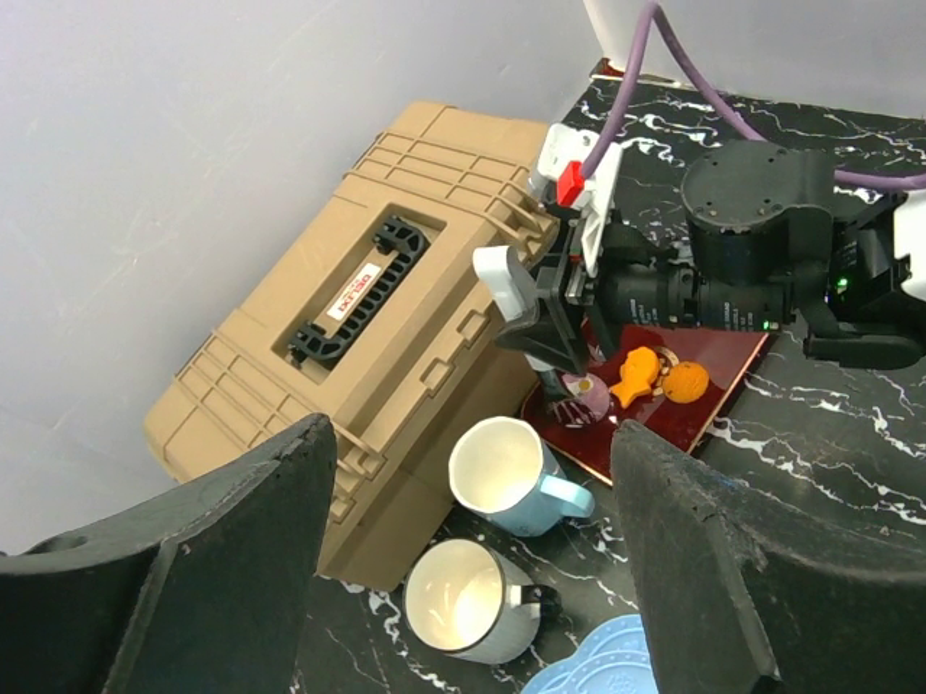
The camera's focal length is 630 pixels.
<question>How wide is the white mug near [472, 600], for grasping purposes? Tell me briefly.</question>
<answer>Probably around 81 mm.</answer>
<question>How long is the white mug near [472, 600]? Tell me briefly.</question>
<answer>114 mm or so.</answer>
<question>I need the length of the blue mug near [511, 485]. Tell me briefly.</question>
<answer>Estimated 110 mm.</answer>
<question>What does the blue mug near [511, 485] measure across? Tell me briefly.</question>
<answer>It's about 74 mm across.</answer>
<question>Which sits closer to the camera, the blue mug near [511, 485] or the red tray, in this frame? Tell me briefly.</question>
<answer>I'd say the blue mug.</answer>
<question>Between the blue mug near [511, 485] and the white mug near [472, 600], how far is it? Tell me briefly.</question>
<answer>approx 93 mm</answer>
